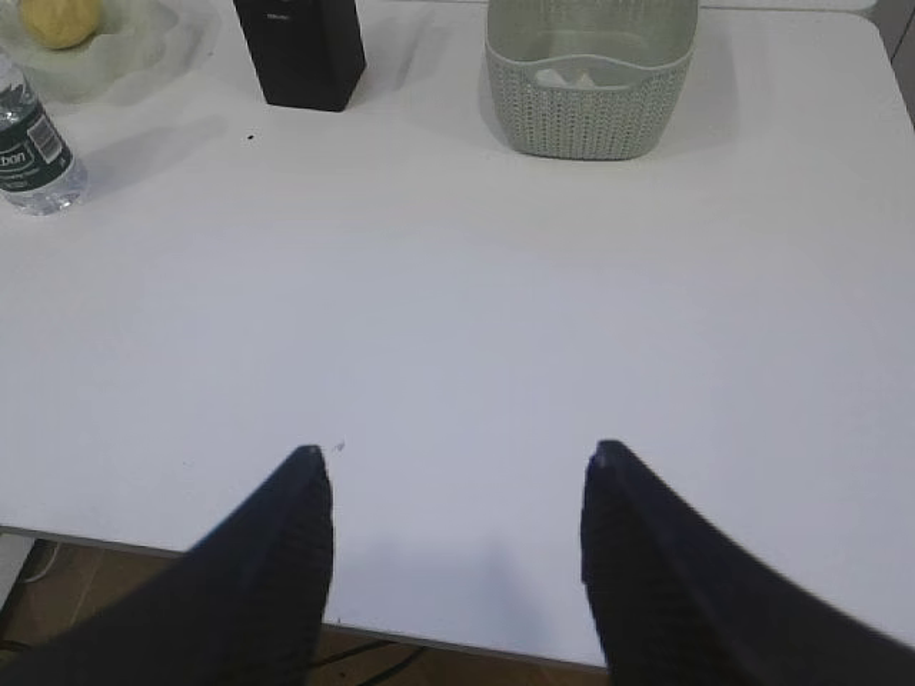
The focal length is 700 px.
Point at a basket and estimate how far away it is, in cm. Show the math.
Pixel: (586, 72)
Opposite edges: (491, 80), (682, 80)
Apparent size = 682 − 491 = 191 px
Actual size ≈ 13.5 cm
Distance from the camera = focal length × actual size / apparent size = 700 × 13.5 / 191 = 49.5 cm
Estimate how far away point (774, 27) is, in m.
0.647
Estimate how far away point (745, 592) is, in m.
0.074
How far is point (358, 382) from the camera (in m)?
0.449
